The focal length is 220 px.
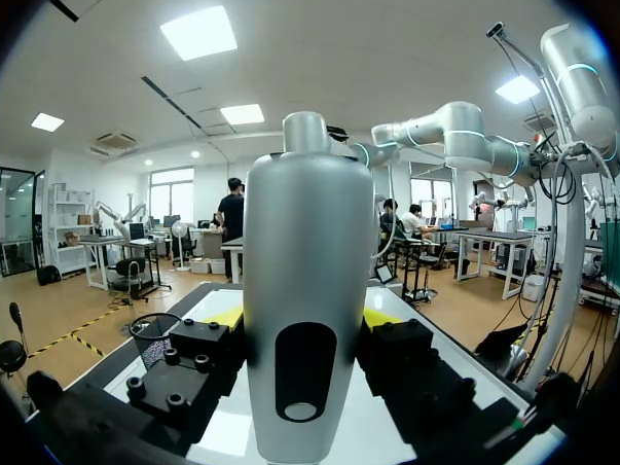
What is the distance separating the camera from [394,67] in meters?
1.75

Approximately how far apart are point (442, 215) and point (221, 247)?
4.62 m

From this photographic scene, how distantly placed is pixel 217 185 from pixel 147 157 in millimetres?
2027

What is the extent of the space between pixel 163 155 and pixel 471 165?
5408 mm

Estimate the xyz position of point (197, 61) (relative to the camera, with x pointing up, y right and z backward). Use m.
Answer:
(1.741, -1.126, -1.467)

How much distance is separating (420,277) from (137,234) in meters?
4.22

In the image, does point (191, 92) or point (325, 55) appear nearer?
point (325, 55)

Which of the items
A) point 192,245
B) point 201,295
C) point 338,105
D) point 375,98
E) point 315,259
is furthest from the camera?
point 192,245

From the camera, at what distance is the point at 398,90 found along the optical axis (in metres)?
2.23

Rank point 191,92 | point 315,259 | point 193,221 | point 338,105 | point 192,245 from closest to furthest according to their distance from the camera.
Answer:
point 315,259
point 191,92
point 338,105
point 192,245
point 193,221

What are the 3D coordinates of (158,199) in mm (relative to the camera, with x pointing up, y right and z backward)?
(951, -4351, -5126)

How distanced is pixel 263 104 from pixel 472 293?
153.54 inches

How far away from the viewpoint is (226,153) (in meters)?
4.63

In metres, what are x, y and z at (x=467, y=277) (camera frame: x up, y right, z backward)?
(-0.714, 2.484, -2.723)

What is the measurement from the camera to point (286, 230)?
2.94 inches

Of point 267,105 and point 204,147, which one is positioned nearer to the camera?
point 267,105

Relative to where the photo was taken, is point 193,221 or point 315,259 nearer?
point 315,259

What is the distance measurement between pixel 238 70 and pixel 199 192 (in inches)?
159.81

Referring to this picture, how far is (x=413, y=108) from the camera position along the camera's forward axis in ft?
8.77

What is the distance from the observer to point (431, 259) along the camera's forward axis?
2.44 metres

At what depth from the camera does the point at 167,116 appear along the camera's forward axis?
248.4cm

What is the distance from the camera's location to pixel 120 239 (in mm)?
2162

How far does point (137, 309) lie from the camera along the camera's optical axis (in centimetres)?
182.0
